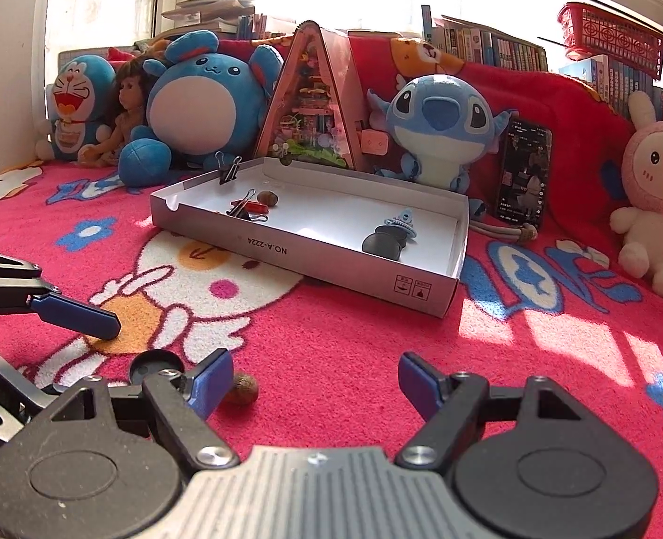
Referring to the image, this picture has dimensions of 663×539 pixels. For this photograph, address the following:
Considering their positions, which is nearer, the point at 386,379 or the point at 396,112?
the point at 386,379

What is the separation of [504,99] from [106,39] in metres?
0.929

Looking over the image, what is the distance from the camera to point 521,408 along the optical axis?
0.070 m

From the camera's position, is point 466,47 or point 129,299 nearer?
point 129,299

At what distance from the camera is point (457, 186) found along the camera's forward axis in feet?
1.385

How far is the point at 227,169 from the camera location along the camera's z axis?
1.357 feet

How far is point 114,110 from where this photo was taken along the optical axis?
0.544m

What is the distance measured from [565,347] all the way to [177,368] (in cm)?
26.8

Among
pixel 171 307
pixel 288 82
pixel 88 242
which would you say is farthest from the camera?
pixel 288 82

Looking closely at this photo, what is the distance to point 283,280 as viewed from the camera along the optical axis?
0.892 ft

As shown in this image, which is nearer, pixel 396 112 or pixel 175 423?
pixel 175 423

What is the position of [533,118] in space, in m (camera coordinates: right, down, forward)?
(0.307, -0.227, 0.432)

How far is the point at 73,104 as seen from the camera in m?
0.510

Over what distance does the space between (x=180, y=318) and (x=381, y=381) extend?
0.446 feet

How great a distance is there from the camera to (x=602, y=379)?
192 mm

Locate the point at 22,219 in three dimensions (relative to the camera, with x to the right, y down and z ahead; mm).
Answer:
(-408, -67, 327)

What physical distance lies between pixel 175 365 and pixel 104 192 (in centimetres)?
37.2

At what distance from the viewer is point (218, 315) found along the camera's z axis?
0.226 m

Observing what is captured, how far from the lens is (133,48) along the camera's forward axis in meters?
0.648

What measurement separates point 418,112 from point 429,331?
0.951ft

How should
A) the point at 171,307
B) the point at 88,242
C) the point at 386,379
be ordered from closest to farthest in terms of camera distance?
the point at 386,379, the point at 171,307, the point at 88,242

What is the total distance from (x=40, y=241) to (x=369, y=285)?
0.346 metres

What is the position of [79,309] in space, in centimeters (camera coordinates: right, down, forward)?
(-14.6, 2.3, 16.5)
